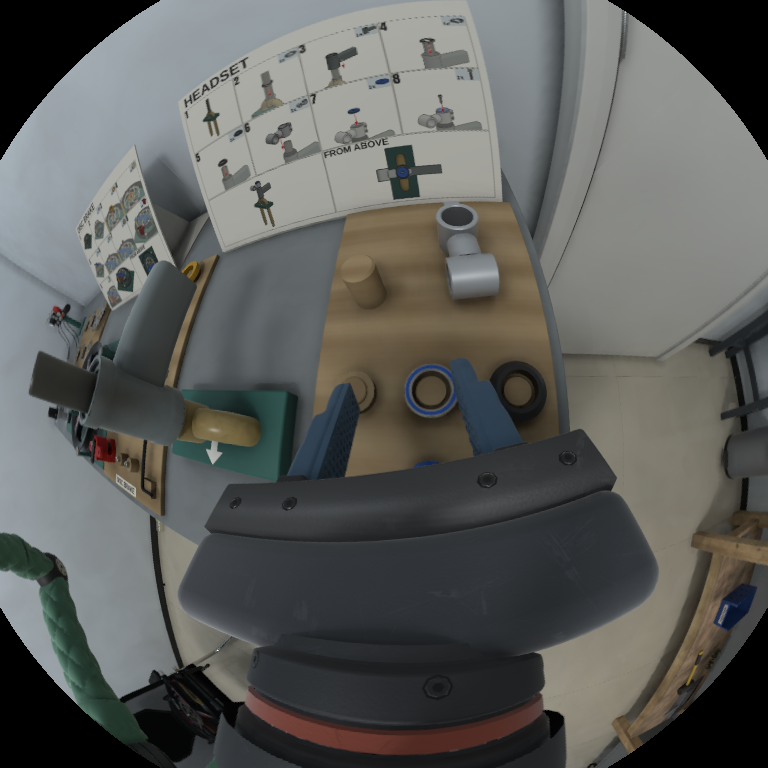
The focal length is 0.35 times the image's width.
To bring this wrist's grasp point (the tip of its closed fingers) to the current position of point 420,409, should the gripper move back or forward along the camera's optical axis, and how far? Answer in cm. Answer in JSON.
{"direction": "forward", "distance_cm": 3.8}

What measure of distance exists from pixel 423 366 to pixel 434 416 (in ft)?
0.13

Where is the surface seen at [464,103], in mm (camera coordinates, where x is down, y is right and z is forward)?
(-312, 90, 169)

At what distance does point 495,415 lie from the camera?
0.300ft

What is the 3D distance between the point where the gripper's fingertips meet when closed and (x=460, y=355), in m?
0.08

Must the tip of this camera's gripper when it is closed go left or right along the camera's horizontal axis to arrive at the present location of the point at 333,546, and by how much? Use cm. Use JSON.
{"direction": "left", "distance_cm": 2.2}

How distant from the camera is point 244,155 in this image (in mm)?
235

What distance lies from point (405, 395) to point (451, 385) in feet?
0.11

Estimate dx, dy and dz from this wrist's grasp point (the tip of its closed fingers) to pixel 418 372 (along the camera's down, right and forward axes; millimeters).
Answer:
(-10, 15, 46)

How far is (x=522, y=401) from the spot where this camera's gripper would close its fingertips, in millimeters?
96

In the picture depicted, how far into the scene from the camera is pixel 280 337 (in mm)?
268

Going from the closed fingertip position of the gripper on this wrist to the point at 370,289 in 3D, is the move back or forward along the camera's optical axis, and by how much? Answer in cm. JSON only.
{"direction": "forward", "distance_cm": 6.1}

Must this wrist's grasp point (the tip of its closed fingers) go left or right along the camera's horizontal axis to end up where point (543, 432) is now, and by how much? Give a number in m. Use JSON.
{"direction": "right", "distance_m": 0.111}

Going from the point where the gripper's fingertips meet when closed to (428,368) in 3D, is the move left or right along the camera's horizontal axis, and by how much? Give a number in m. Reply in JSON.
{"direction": "right", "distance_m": 0.022}

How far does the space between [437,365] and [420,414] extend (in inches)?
1.52

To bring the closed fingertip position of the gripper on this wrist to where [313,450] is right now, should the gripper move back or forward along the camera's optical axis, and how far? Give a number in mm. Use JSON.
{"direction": "back", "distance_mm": 50}

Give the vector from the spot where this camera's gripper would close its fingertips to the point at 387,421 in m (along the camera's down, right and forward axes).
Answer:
(0.028, -0.008, 0.056)

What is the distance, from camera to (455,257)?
19.6 centimetres

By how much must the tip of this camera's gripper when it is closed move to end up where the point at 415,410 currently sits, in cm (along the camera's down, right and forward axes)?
(1.8, 1.2, 3.9)

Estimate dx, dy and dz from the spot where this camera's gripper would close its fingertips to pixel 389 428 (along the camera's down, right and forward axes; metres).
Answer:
(0.033, -0.006, 0.054)
